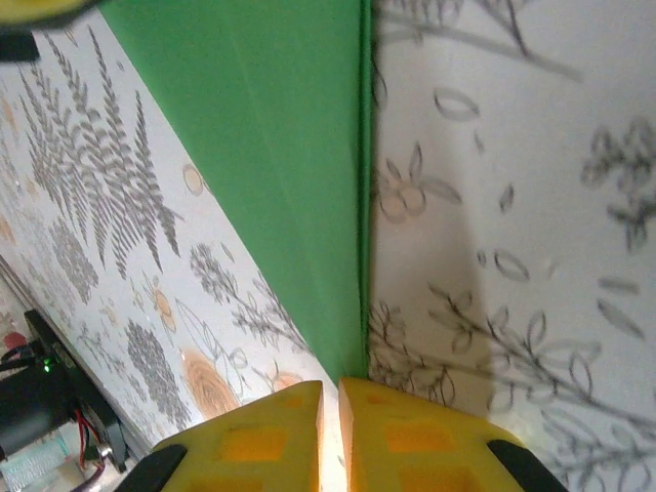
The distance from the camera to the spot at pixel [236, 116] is 87 millimetres.
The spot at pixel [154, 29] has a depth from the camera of 96 millimetres.
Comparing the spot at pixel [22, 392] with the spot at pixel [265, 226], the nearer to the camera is the spot at pixel [265, 226].
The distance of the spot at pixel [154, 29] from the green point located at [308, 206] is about 61 millimetres.
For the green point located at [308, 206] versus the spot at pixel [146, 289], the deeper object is the spot at pixel [146, 289].
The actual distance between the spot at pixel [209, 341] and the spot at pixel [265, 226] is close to 63 millimetres.
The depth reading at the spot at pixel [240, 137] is 88 millimetres.
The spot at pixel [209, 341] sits 136 millimetres from the camera.
